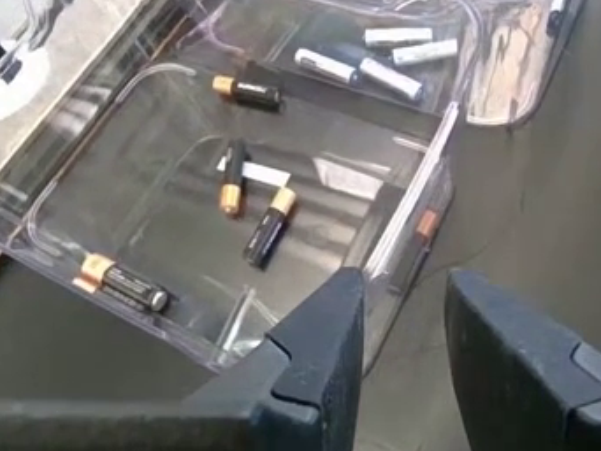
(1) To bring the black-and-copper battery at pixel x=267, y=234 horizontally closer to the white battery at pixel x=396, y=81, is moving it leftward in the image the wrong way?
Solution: yes
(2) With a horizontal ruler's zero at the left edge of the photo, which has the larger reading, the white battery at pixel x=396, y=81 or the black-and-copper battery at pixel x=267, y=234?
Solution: the white battery
